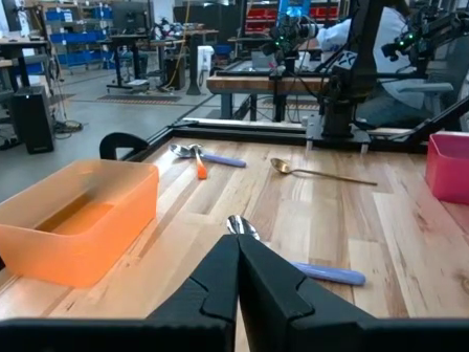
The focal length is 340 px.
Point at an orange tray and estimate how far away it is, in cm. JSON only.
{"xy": [76, 215], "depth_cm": 46.6}
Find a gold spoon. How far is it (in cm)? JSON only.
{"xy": [280, 163], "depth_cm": 60.1}
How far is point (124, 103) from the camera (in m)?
5.147
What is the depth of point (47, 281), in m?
0.344
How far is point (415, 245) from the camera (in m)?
0.391
